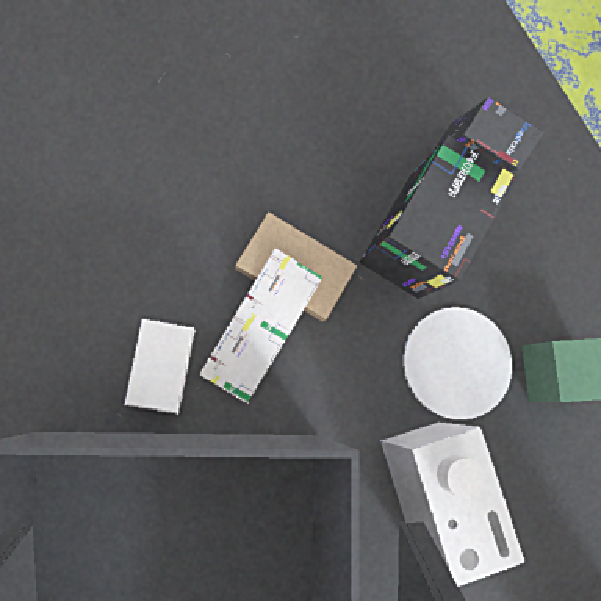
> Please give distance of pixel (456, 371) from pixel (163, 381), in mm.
227 millimeters
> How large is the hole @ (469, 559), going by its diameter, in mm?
13 millimeters
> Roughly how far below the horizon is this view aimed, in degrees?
78 degrees
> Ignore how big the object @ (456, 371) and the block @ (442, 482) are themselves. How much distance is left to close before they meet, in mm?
5 millimeters
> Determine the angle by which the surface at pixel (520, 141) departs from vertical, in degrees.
71 degrees
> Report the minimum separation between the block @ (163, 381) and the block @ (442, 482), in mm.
155 millimeters
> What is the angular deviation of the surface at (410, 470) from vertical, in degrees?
1 degree
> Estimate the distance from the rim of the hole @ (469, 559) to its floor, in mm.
7 millimeters
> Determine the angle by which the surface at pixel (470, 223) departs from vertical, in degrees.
90 degrees
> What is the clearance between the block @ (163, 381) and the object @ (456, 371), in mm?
165 millimeters
